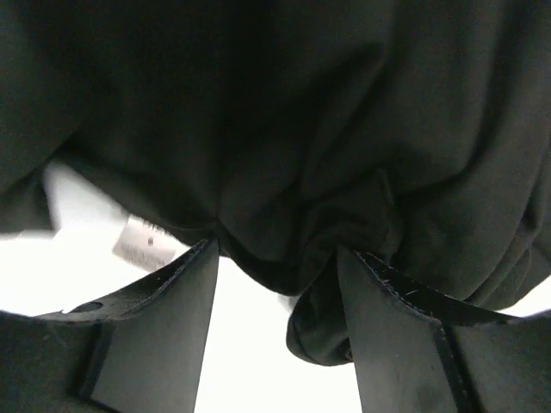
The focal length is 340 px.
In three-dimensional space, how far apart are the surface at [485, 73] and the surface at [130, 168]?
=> My estimate is 14.3 cm.
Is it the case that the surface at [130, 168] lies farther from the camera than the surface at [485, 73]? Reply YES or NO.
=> YES
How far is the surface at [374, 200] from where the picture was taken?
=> It's roughly 12.9 cm from the lens.
